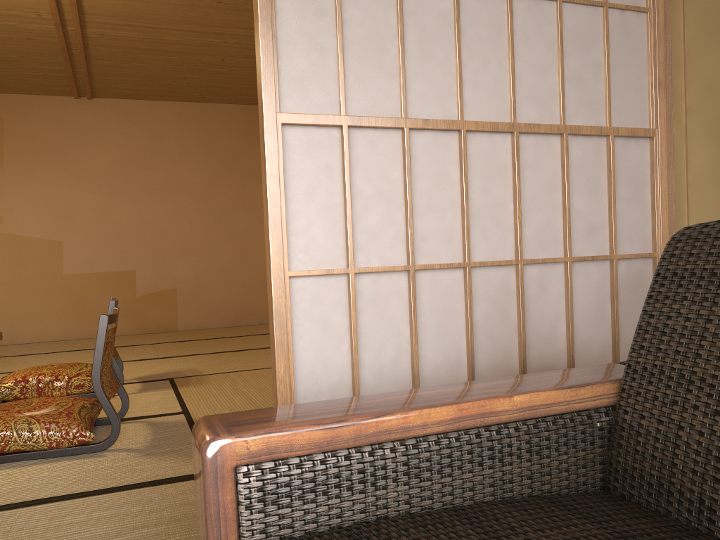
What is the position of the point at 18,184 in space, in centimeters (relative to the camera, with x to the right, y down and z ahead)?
(-343, -98, 626)

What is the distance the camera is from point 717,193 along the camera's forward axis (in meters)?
1.66

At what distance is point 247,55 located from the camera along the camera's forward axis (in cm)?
537

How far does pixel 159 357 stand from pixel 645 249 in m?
3.60

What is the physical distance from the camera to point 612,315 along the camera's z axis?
1.49m

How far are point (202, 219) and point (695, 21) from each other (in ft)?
19.4

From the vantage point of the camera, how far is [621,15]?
3.41 meters

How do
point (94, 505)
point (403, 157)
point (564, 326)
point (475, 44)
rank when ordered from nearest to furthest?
point (403, 157), point (94, 505), point (564, 326), point (475, 44)

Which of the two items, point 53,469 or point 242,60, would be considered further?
point 242,60

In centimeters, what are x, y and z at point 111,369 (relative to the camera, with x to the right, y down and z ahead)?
(-108, 38, 272)

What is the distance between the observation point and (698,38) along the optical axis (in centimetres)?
162

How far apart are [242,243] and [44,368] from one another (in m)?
3.61

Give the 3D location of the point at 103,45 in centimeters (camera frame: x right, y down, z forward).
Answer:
(-205, -189, 496)

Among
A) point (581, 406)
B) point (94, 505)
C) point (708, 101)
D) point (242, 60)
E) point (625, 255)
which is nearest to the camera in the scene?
point (581, 406)

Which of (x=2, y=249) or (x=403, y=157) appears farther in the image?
(x=2, y=249)

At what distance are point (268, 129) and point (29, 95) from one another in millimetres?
6210

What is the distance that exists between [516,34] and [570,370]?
2544mm

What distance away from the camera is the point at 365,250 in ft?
7.93

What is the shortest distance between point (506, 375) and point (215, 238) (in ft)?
16.2

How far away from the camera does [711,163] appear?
164 centimetres

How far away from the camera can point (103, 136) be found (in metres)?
6.53

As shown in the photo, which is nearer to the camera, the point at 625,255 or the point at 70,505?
the point at 625,255

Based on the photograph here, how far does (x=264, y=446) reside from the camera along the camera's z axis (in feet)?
2.46
